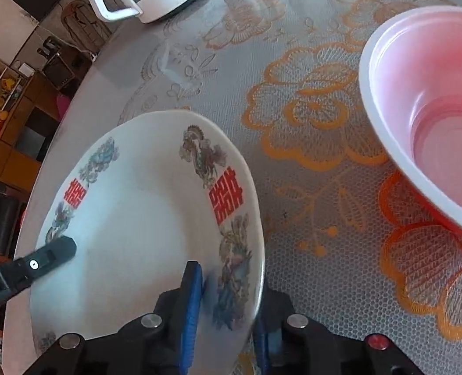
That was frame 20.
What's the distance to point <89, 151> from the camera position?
0.194 m, roughly.
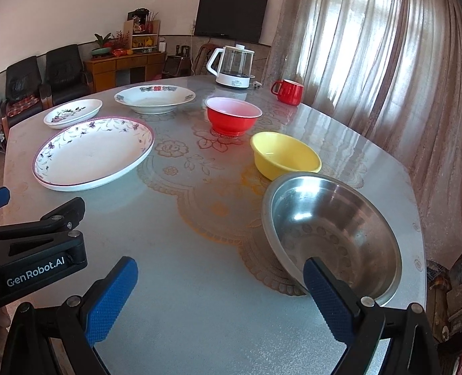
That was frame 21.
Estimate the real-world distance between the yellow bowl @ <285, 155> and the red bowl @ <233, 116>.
It comes to 0.115 m.
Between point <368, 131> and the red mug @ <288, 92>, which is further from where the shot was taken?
I think point <368, 131>.
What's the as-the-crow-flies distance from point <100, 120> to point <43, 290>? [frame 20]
Estimated: 0.211 m.
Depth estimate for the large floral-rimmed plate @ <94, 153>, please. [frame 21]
Maybe 0.273 m.
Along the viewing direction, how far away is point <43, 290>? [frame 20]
Looks like 0.157 m.
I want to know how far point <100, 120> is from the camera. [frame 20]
Point <100, 120> sits about 0.294 m away.
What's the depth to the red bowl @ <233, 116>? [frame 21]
I'd say 0.347 m.
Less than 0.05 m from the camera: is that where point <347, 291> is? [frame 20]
no
